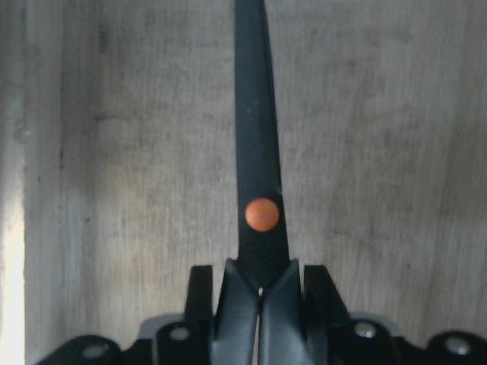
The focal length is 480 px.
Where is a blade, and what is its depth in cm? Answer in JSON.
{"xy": [262, 250], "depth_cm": 14.4}
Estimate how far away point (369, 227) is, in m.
0.198
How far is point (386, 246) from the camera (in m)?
0.199
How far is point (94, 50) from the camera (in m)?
0.188
